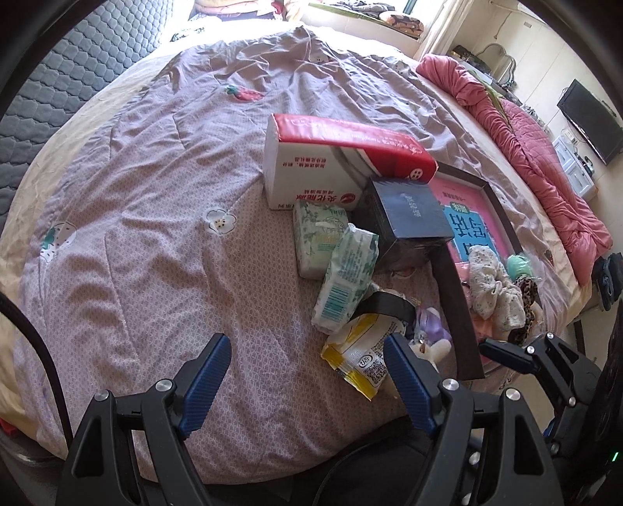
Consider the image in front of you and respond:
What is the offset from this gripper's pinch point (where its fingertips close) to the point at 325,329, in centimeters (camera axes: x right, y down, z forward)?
(1.2, 0.5, 3.3)

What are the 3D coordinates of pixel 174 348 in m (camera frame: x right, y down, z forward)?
(-0.105, 0.059, 0.158)

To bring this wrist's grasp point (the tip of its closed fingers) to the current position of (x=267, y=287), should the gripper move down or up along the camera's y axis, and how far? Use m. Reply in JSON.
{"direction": "up", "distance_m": 0.022}

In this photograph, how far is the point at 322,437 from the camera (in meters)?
0.168

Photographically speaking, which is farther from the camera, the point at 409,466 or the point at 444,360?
the point at 444,360

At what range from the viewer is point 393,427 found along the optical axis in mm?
188

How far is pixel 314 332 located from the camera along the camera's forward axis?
19.3 centimetres

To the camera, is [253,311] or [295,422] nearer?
[295,422]

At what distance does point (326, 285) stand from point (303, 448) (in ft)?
0.453

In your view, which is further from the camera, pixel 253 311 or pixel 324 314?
pixel 253 311

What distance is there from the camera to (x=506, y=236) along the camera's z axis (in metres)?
0.318

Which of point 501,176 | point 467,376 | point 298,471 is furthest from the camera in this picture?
point 501,176

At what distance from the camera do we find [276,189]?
0.705ft

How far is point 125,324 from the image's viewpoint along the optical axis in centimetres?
15.0

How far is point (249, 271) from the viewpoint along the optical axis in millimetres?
205

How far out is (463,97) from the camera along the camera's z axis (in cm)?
68.2

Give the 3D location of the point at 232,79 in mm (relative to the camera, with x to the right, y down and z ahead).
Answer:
(-149, -376, 334)

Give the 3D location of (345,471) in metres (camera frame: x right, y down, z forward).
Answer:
(0.032, 0.175, 0.154)

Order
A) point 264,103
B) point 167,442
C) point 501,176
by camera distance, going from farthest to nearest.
point 501,176, point 264,103, point 167,442

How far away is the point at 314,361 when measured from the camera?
0.182 metres

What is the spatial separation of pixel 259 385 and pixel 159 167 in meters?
0.257

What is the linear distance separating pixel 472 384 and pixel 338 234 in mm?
238

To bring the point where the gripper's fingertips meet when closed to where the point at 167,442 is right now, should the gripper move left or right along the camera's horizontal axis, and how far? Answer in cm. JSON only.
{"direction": "left", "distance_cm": 4.0}

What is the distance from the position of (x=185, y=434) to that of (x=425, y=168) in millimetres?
286

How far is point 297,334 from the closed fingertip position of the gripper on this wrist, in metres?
0.062

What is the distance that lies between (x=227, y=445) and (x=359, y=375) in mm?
119

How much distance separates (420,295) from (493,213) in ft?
0.916
